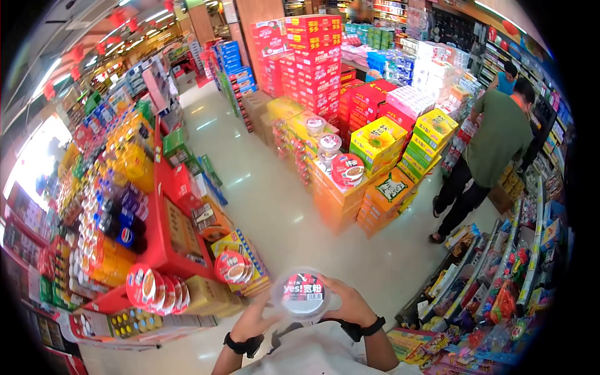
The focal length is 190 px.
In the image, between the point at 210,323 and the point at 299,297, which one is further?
the point at 210,323

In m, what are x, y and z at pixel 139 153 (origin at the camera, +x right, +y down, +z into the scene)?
(-0.873, -0.177, 0.879)

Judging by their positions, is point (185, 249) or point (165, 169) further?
point (165, 169)

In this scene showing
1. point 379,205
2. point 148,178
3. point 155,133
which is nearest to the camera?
point 148,178

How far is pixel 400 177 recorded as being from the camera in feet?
4.126

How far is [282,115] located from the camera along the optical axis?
1520 mm

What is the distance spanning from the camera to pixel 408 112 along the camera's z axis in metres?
1.001

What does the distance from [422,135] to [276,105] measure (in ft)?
3.870

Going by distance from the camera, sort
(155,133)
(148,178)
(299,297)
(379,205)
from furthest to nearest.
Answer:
(155,133) → (379,205) → (148,178) → (299,297)

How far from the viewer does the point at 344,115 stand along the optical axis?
1.588 m

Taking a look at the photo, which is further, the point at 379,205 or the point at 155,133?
the point at 155,133

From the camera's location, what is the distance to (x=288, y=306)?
377mm

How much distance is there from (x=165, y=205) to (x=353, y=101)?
1.523 meters

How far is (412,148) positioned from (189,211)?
1640mm

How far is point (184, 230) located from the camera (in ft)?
3.467

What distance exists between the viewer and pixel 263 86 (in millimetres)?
2257

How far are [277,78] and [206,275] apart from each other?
2.025 metres

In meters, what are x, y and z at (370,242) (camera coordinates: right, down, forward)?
(0.878, 0.620, 1.803)

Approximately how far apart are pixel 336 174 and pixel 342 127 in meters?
0.832

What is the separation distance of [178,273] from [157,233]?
0.709 feet

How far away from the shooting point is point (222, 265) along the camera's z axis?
0.993 metres

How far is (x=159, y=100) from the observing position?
6.761 feet

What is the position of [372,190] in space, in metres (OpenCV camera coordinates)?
(0.595, 0.048, 1.247)
